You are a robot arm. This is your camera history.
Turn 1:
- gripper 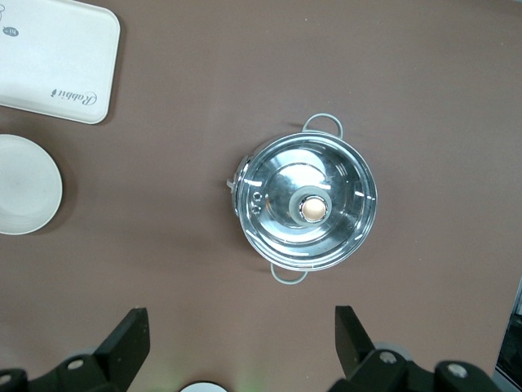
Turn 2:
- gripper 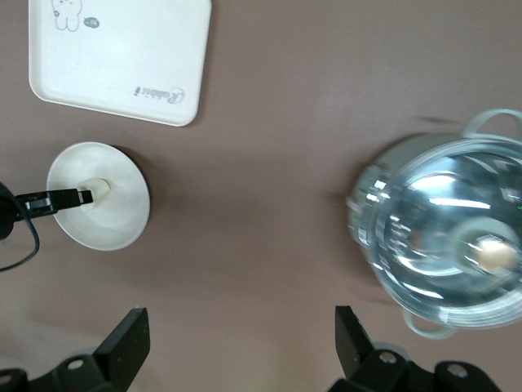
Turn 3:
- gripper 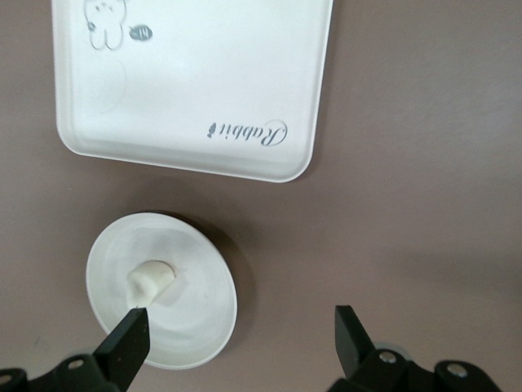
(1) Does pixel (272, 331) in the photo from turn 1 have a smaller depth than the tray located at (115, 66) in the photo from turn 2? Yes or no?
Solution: no
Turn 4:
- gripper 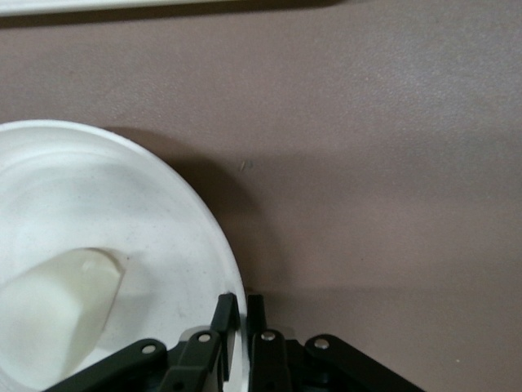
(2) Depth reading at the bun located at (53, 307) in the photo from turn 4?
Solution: about 14.8 centimeters
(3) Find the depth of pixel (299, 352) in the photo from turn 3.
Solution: about 37.4 centimeters
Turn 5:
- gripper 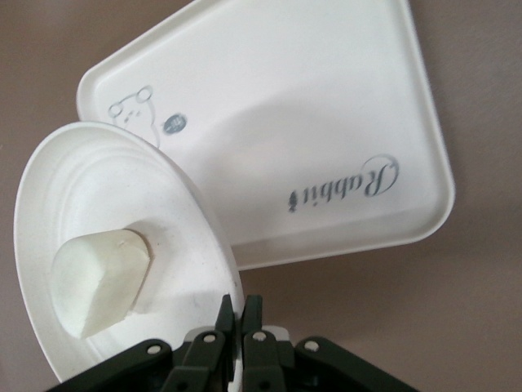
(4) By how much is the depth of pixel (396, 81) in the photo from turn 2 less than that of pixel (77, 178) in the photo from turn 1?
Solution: 16.9 centimeters
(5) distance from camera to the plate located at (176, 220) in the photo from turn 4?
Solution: about 15.4 centimeters
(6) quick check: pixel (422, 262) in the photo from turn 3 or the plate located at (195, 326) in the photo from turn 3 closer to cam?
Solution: pixel (422, 262) in the photo from turn 3
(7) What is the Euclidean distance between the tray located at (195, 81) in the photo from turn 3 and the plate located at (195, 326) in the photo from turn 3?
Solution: about 29.1 centimeters
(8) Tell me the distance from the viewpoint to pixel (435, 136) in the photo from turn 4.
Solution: about 14.0 centimeters
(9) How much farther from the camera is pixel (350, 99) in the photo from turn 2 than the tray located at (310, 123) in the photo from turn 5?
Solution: 25.4 centimeters
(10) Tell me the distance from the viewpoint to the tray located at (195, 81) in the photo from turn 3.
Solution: about 33.7 centimeters
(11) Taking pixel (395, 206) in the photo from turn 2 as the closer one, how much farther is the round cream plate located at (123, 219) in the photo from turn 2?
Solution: about 10.6 centimeters
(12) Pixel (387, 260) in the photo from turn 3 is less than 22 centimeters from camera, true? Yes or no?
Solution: no
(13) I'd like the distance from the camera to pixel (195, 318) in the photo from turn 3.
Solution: about 39.1 centimeters
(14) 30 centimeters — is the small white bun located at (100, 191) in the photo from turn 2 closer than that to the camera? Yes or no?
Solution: no
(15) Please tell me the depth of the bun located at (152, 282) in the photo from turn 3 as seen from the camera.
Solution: about 36.9 centimeters
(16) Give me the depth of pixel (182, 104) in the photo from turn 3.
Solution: about 34.5 centimeters
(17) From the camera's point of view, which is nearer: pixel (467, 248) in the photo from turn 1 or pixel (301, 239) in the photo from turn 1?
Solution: pixel (301, 239) in the photo from turn 1
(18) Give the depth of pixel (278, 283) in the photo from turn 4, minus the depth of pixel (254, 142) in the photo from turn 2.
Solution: -36.4 centimeters
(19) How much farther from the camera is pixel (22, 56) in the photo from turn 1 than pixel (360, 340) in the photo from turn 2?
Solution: 49.1 centimeters
